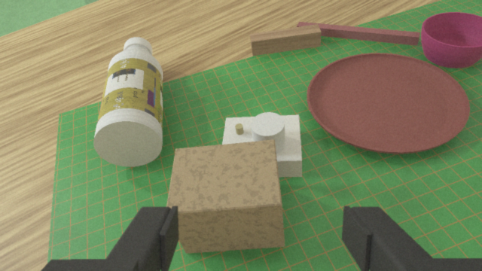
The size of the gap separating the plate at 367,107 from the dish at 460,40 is 1 cm.
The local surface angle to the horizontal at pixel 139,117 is 37 deg.
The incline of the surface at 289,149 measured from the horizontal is 1 deg.
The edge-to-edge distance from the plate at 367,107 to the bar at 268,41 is 4 cm.
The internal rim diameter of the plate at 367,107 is 13 cm.
